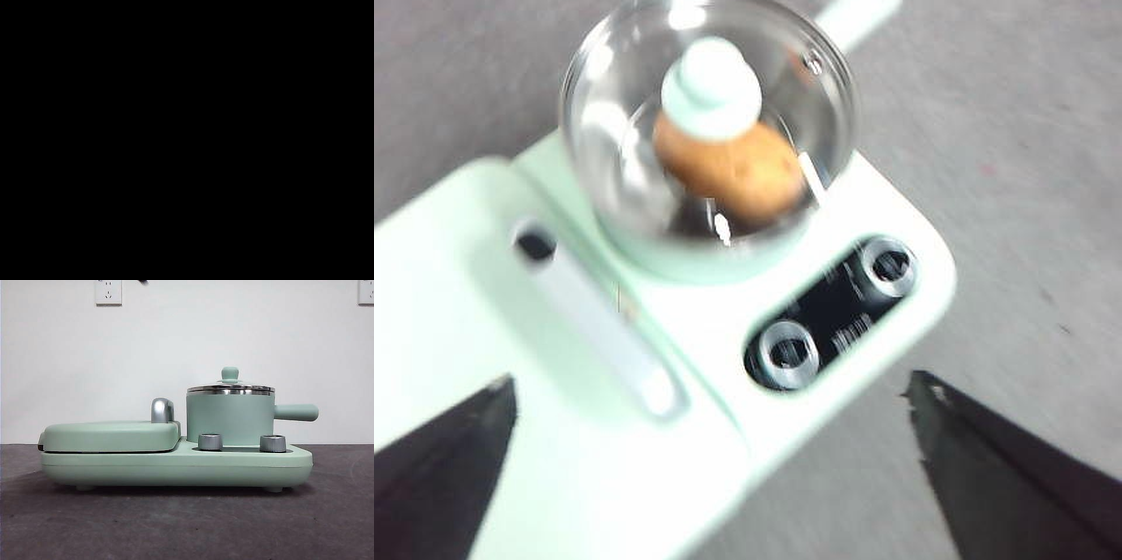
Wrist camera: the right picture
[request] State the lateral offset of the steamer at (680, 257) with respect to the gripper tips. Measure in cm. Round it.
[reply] It comes to 2 centimetres to the left.
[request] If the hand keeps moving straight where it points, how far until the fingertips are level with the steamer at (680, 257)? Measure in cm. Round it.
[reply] It's 18 centimetres.
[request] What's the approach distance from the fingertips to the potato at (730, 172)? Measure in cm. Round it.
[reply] 20 centimetres forward.
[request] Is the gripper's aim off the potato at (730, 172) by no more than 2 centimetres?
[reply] Yes
